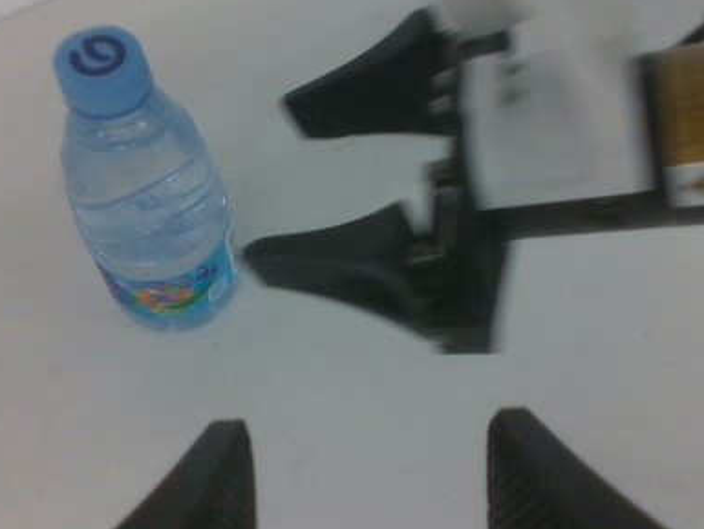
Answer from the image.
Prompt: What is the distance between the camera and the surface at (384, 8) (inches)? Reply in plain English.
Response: From where the picture was taken, the surface at (384, 8) is about 21.0 inches away.

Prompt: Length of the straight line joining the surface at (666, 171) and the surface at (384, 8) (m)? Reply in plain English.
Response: From the surface at (666, 171) to the surface at (384, 8) it is 0.349 metres.

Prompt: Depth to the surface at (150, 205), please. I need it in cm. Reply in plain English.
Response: The distance between the lens and the surface at (150, 205) is 32.5 centimetres.

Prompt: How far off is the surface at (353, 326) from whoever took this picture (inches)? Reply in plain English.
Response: The camera is separated from the surface at (353, 326) by 16.2 inches.

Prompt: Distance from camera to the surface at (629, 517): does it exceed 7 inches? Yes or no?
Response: No.

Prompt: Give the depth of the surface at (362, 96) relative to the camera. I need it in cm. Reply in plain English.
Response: Looking through the camera, the surface at (362, 96) is about 30.9 centimetres away.

